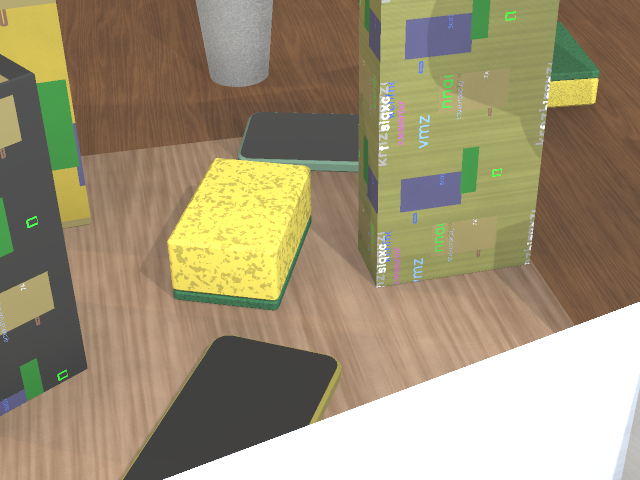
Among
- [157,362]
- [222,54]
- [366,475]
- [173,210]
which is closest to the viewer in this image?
[366,475]

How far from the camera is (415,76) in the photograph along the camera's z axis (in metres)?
0.538

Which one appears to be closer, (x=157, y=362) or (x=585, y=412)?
(x=585, y=412)

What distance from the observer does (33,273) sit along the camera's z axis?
503mm

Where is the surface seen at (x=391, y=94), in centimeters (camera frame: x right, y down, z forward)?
(3.6, -7.3, 54.1)

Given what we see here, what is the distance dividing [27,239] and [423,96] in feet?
0.682

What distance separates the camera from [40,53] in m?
0.599

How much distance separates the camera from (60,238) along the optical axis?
0.506 meters

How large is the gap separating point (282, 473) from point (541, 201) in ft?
1.277

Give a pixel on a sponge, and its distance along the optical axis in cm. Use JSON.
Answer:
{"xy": [241, 234], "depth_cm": 58.3}

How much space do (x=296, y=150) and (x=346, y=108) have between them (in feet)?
0.288

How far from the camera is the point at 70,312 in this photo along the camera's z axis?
1.736ft

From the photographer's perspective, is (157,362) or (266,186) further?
(266,186)

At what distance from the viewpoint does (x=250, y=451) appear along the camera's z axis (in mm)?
337

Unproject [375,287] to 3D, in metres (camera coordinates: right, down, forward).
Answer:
(0.032, 0.027, 0.608)

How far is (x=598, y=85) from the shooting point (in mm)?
821

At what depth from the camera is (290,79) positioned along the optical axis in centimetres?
83.8

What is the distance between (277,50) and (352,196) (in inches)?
9.42
